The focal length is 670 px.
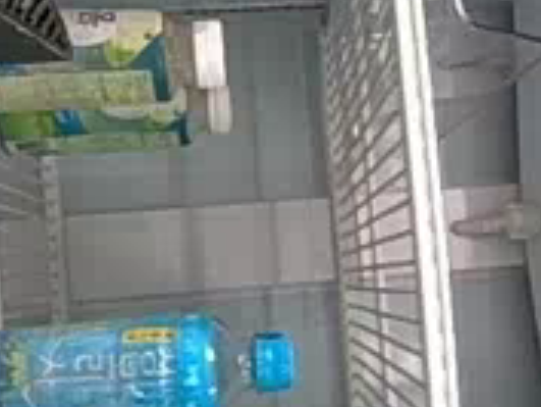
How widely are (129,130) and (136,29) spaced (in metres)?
0.143

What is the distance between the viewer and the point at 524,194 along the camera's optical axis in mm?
658

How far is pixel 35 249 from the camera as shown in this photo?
63.0 cm

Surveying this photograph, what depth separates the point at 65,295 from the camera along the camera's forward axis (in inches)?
25.55

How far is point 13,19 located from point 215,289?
0.509m

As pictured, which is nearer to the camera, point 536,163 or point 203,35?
point 203,35

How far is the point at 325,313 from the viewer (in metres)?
0.682

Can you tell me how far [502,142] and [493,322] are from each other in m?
0.189

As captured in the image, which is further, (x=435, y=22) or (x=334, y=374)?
(x=334, y=374)

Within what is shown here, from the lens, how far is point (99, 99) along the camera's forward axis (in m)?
0.410

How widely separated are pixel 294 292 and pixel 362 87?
0.852 ft

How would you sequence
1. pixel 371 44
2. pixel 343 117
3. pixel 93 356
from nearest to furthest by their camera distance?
pixel 93 356 → pixel 371 44 → pixel 343 117

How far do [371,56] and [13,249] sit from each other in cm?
36.0

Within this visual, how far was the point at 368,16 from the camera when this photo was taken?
0.455 m

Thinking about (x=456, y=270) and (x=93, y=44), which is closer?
(x=93, y=44)

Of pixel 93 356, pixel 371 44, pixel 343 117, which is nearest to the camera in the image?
pixel 93 356

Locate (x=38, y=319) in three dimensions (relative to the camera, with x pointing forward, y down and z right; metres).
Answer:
(0.621, 0.108, -0.213)

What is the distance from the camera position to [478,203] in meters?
0.667

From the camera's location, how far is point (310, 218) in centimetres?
66.6

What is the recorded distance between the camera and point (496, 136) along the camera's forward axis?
686 millimetres

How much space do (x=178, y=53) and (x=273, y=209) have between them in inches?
11.21

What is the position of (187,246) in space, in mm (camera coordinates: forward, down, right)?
(662, 43, -80)

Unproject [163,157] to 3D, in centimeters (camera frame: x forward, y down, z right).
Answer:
(68.7, -4.5, -10.7)
